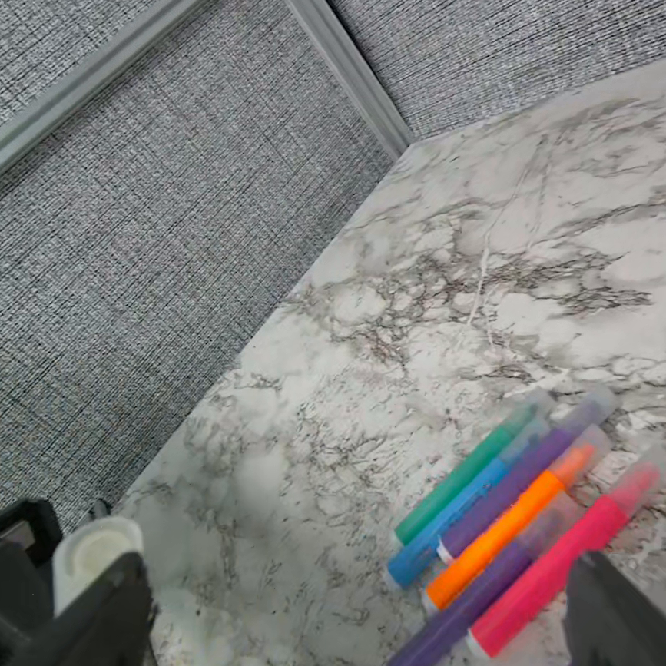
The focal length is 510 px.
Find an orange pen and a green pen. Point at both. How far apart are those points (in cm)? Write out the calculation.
Orange pen: pixel (589, 447), depth ≈ 28.7 cm
Green pen: pixel (538, 402), depth ≈ 33.3 cm
Gap across the image ≈ 2.0 cm
Depth gap = 33.3 - 28.7 = 4.6 cm
Straight-line distance = sqrt(gap across the image^2 + depth gap^2) = sqrt(2.0^2 + 4.6^2) = 5.0 cm
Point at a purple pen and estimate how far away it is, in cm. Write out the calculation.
Position in the image: (599, 402)
Opposite edges: (442, 556), (610, 391)
Size in pixels = sqrt((610 - 442)^2 + (556 - 391)^2) = 235 px
Real size ≈ 13.2 cm
Depth = focal length * real size / size in pixels = 510 * 13.2 / 235 = 28.6 cm
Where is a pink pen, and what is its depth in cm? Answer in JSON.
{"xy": [517, 607], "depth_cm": 25.2}
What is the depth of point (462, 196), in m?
0.627
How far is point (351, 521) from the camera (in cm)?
37.8
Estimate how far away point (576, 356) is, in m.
0.346
